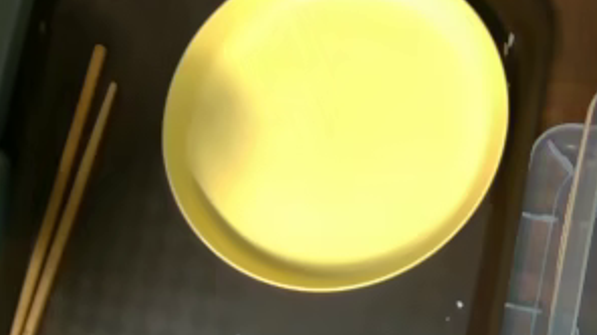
depth of the spot at (x=404, y=31)
A: 377 millimeters
B: 589 millimeters

A

Along the viewing direction, how far away is the spot at (x=589, y=91)?
A: 353 millimeters
B: 220 millimeters

A

Looking at this photo, what's the depth of the spot at (x=511, y=148)?
A: 634 millimeters
B: 194 millimeters
C: 351 millimeters

C

How far off is the spot at (x=474, y=23) from whoever took this picture?
A: 227 millimeters
B: 855 millimeters
C: 549 millimeters
D: 353 millimeters

D

what depth is the spot at (x=485, y=158) at
A: 345 millimeters
B: 554 millimeters
C: 890 millimeters
D: 1431 millimeters

A

